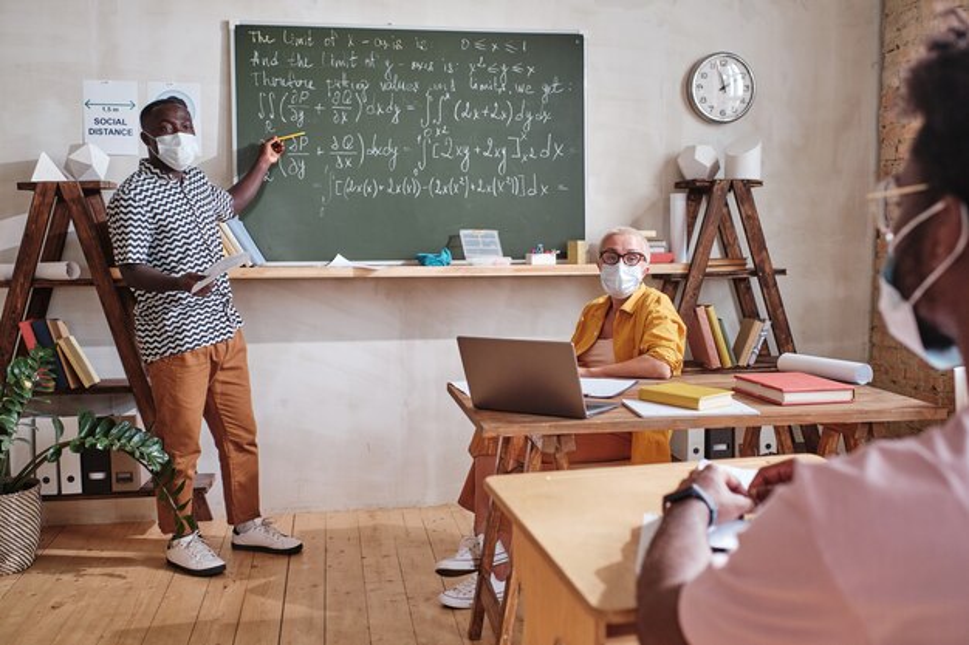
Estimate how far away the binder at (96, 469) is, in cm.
355.9
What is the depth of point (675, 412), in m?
2.22
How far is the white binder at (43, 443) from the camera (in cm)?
353.1
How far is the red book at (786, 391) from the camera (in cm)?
232.4
